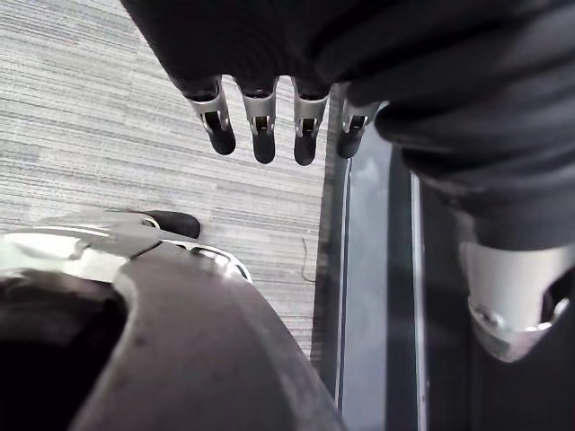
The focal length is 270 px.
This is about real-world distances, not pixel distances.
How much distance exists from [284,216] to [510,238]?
588 millimetres

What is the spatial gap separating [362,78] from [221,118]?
87 millimetres

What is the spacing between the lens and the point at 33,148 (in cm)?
49.6

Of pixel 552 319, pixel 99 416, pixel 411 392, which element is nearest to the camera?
pixel 99 416

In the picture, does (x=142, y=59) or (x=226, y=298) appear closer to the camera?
(x=226, y=298)

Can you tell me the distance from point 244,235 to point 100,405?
0.557 meters

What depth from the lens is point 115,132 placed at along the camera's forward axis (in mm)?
545

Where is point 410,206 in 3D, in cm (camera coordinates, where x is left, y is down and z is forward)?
(-25.3, -3.8, 60.9)

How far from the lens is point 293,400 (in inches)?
3.19

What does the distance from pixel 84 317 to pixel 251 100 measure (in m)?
0.112

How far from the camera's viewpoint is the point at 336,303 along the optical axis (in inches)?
21.30

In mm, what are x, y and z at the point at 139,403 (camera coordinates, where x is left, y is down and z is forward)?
(37, 43, 65)

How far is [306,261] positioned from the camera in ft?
2.157

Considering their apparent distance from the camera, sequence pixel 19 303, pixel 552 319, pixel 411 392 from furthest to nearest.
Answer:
pixel 411 392 > pixel 19 303 > pixel 552 319

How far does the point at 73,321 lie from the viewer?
103 millimetres

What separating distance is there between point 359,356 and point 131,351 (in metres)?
0.518

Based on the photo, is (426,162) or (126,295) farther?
(126,295)

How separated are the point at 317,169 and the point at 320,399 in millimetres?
637

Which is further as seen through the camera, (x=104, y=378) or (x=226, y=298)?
(x=226, y=298)

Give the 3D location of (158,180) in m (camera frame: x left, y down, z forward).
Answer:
(0.281, -0.087, 0.564)

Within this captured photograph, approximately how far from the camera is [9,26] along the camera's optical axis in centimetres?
49.7

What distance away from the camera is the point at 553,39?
0.140ft

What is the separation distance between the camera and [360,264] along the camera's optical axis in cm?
55.0
